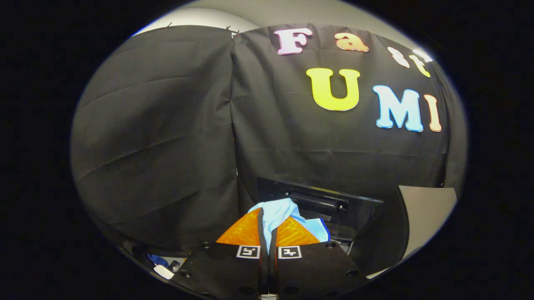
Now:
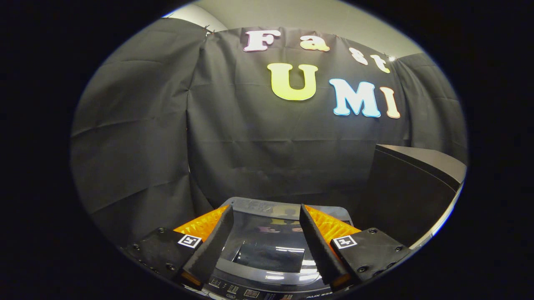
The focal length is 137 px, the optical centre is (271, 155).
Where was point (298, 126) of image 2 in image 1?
[340, 138]
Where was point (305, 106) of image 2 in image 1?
[348, 116]
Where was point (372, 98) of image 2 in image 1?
[416, 109]
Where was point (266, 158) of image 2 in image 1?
[307, 166]
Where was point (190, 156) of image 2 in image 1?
[238, 162]
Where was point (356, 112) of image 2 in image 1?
[399, 125]
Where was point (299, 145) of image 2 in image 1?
[339, 156]
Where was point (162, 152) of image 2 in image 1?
[213, 162]
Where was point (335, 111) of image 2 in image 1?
[378, 122]
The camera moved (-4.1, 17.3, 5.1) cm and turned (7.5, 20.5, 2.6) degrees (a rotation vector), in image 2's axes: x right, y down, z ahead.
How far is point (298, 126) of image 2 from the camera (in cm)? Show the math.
Same point in image 1: (340, 138)
Lens distortion: too large to triangulate
Depth by eye ≈ 79.2 cm
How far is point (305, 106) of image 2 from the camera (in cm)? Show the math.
Same point in image 1: (348, 116)
Lens distortion: too large to triangulate
Depth by eye ≈ 77.0 cm
